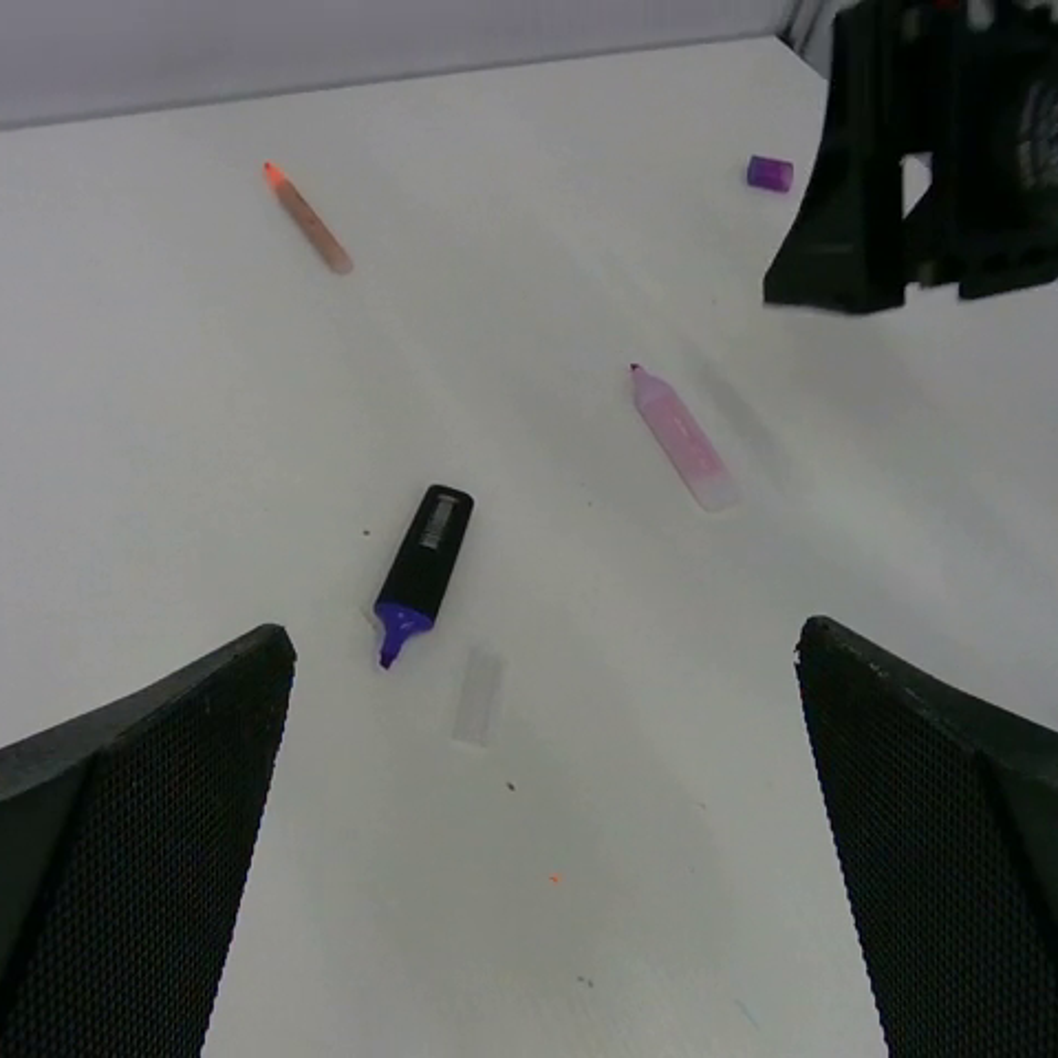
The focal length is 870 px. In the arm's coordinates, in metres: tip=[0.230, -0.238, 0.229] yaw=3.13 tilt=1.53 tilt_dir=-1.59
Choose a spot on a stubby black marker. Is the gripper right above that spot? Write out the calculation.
Stubby black marker: at (415, 585)
Going straight down, the gripper lands at: (428, 928)
Offset right in the image ≈ -0.019 m
Offset up in the image ≈ 0.135 m
Image right, in the arm's axes = (cos(yaw), sin(yaw)) = (cos(3.13), sin(3.13)) = (-1.000, 0.012)
Image up, in the arm's axes = (-sin(yaw), cos(yaw)) = (-0.012, -1.000)
Move = offset right × image right + offset up × image up = -0.019 × (-1.000, 0.012) + 0.135 × (-0.012, -1.000) = (0.017, -0.135) m
Target = tip + move = (0.230, -0.238) + (0.017, -0.135) = (0.247, -0.373) m
Distance to move = √(0.017² + (-0.135)²) = 0.136 m
Lined up (within 0.02 m)? 0.136 ≥ 0.02, so no
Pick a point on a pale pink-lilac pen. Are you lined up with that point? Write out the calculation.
Pale pink-lilac pen: at (660, 406)
Going straight down, the gripper lands at: (428, 928)
Offset right in the image ≈ 0.106 m
Offset up in the image ≈ 0.276 m
Image right, in the arm's axes = (cos(yaw), sin(yaw)) = (cos(3.13), sin(3.13)) = (-1.000, 0.012)
Image up, in the arm's axes = (-sin(yaw), cos(yaw)) = (-0.012, -1.000)
Move = offset right × image right + offset up × image up = 0.106 × (-1.000, 0.012) + 0.276 × (-0.012, -1.000) = (-0.109, -0.275) m
Target = tip + move = (0.230, -0.238) + (-0.109, -0.275) = (0.121, -0.513) m
Distance to move = √((-0.109)² + (-0.275)²) = 0.296 m
Lined up (within 0.02 m)? 0.296 ≥ 0.02, so no
